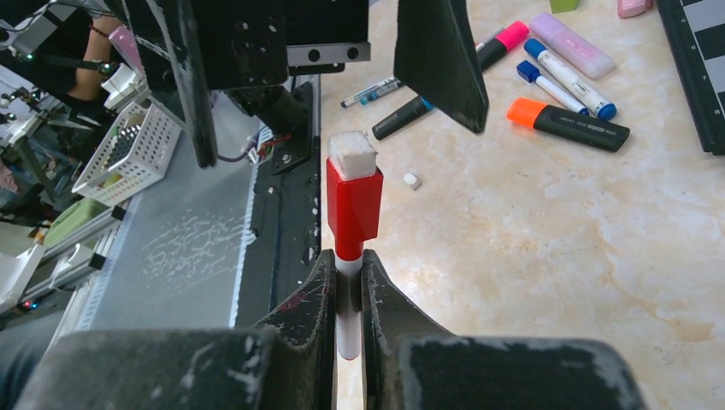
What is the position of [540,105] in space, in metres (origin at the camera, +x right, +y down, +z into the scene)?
(0.169, -0.097, 0.349)

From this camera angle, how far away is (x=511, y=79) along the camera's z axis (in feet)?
1.347

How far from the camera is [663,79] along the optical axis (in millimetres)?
316

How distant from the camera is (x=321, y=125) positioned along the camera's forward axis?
0.572m

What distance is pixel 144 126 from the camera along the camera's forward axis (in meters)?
0.776

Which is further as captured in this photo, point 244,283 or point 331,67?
point 244,283

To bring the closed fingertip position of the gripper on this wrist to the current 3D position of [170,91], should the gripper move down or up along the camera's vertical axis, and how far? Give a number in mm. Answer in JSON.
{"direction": "up", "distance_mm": 67}

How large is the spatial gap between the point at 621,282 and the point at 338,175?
25.5cm

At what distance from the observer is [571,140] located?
33.3 cm

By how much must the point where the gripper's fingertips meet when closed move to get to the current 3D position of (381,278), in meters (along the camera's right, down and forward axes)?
(0.010, 0.001, -0.039)

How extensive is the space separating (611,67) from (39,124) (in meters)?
3.190

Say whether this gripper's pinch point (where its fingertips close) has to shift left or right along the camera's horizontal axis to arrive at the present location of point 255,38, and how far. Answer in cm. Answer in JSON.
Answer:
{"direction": "left", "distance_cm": 4.3}

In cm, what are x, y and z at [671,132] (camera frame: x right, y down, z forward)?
(24.5, -5.9, 29.0)

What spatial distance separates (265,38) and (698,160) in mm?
313

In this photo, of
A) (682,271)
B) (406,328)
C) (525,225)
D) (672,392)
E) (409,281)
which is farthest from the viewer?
(409,281)

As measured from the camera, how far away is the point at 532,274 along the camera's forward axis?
0.291m

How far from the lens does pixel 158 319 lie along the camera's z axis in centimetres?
52.2

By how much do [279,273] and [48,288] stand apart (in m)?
0.623

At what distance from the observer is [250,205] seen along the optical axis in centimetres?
55.0

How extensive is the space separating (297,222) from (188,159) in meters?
0.421

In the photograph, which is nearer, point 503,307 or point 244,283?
point 503,307

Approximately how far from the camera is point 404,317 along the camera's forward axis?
8.2 cm

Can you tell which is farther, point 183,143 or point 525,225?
point 183,143

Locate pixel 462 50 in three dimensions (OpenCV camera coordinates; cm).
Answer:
(3.5, -5.6, 13.0)

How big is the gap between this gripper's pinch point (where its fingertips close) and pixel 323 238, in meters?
0.292

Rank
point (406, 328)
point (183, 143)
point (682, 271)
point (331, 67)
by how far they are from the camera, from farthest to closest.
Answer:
point (183, 143) → point (682, 271) → point (331, 67) → point (406, 328)

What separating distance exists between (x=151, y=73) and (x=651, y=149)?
347 millimetres
